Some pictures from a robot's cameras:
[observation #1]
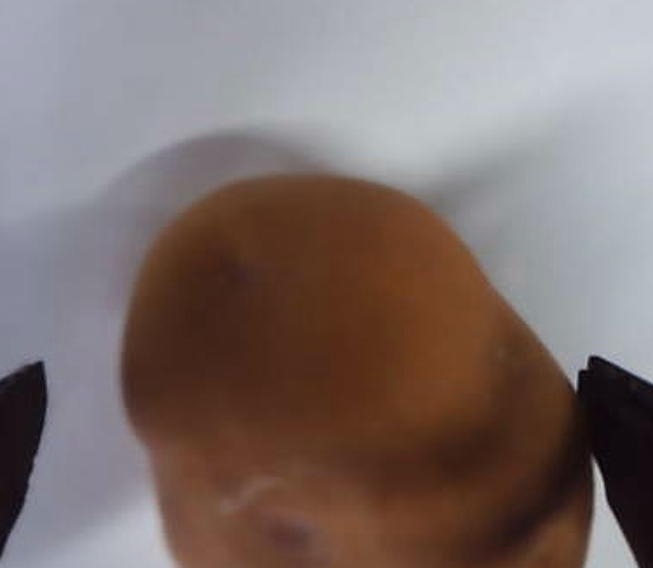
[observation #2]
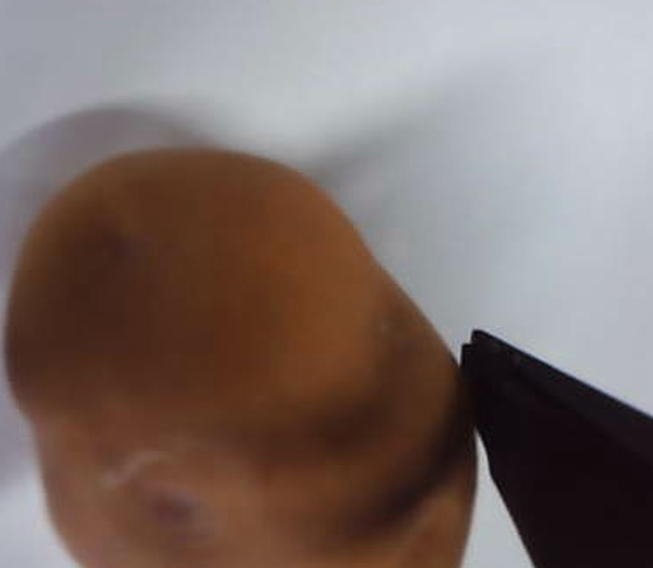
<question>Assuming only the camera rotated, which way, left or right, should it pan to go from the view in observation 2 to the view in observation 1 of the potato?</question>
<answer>left</answer>
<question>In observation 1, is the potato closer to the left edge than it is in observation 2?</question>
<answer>no</answer>
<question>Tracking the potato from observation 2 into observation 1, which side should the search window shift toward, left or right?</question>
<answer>right</answer>
